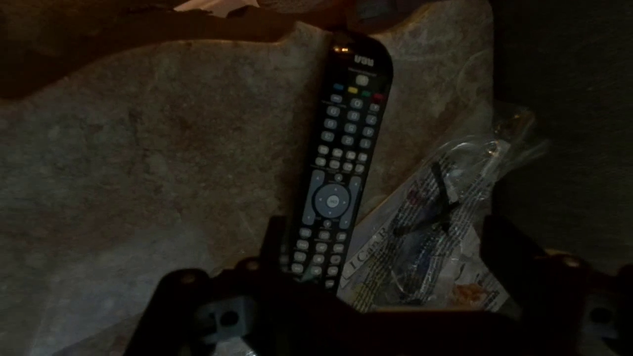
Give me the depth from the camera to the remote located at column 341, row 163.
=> Around 25.3 cm.
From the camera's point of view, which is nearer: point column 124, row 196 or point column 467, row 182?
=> Point column 124, row 196 is nearer the lens.
